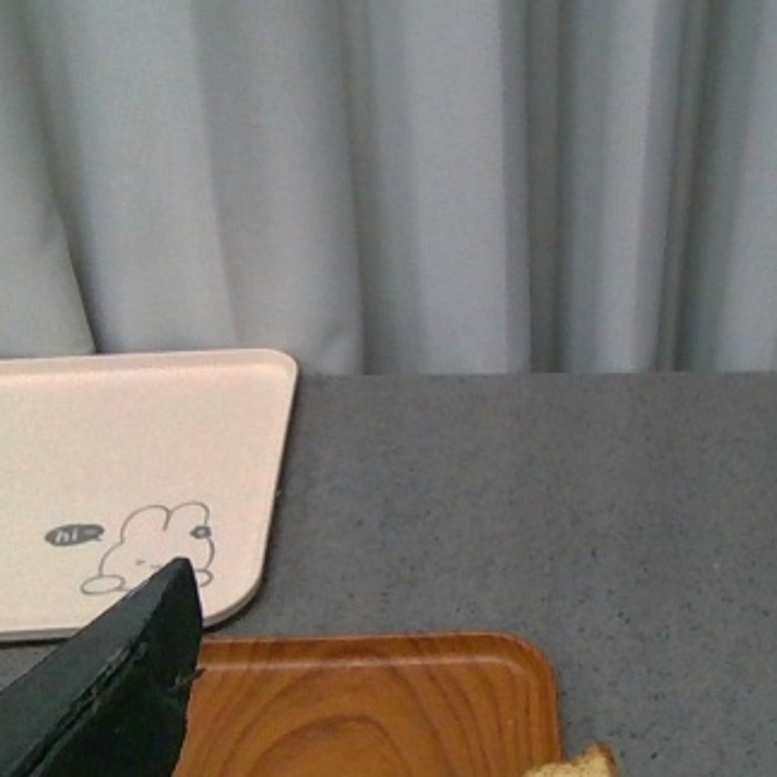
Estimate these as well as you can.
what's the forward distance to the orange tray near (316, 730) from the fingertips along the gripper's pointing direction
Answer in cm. 21.1 centimeters
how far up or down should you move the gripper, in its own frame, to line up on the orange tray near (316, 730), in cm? down by 28.3 centimeters
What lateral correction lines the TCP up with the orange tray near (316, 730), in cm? left by 8.9 centimeters
